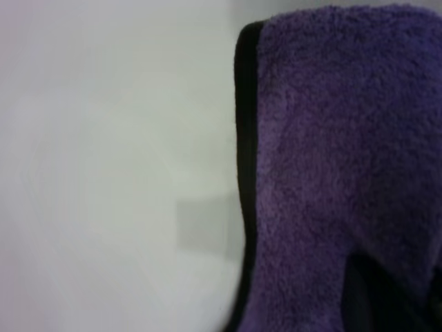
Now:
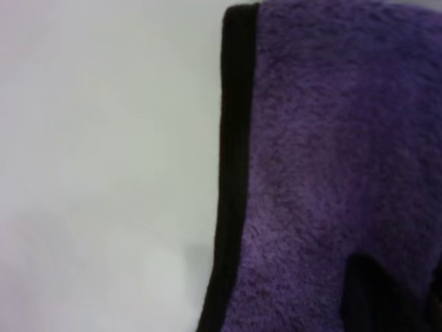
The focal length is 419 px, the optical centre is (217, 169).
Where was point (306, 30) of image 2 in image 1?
moved
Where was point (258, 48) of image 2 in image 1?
moved
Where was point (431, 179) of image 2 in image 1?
moved
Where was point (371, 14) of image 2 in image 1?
moved
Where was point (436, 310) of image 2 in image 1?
on the gripper
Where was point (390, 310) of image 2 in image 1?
on the gripper
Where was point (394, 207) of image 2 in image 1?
moved
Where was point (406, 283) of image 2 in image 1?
on the gripper
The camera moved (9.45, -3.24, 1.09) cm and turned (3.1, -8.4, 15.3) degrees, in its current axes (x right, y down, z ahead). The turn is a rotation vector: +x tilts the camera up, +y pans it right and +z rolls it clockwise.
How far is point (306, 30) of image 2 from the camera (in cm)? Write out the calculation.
In image 1: it moved, so can't triangulate
Estimated depth ≈ 11.4 cm
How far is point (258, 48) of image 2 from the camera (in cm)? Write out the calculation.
In image 1: it moved, so can't triangulate
Estimated depth ≈ 11.8 cm
